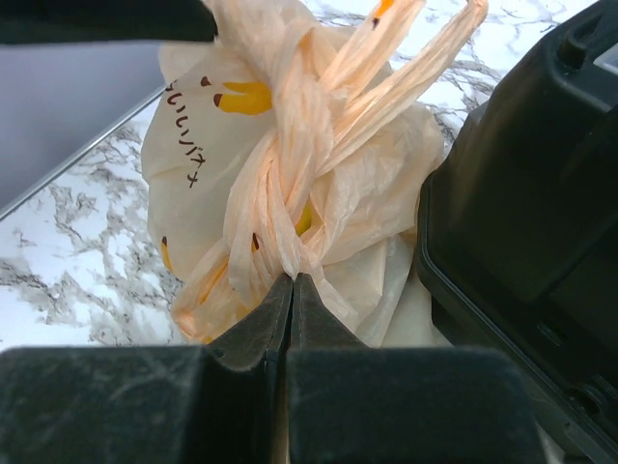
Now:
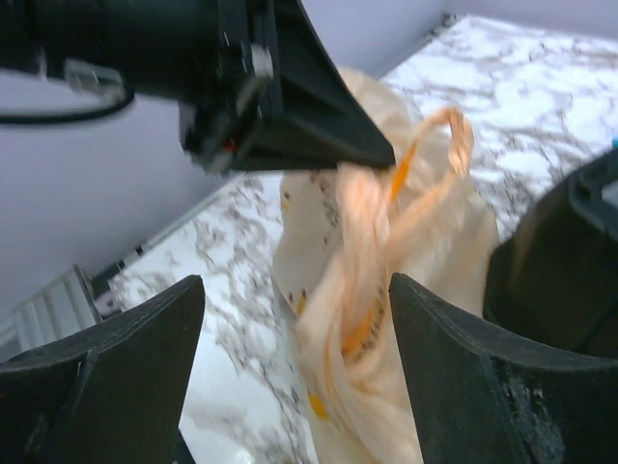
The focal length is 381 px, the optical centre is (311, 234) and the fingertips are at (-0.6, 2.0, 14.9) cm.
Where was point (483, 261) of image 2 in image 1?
[414, 195]
